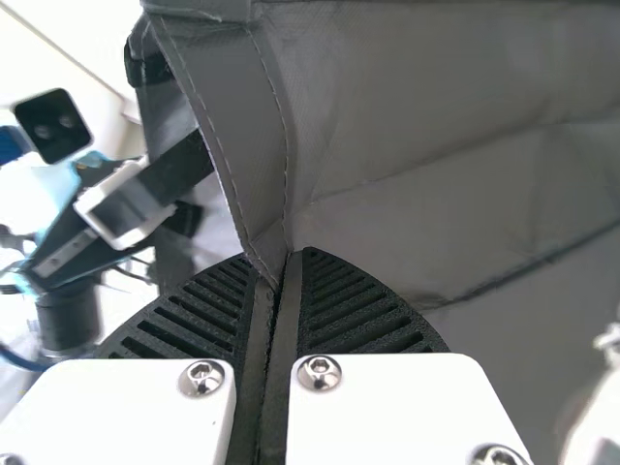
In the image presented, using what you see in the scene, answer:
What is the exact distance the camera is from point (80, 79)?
109.29 inches

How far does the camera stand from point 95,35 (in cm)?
221.3

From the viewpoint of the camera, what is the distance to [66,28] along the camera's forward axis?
214.6 centimetres

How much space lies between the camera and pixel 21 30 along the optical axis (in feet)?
6.875

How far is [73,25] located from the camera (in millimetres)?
2112
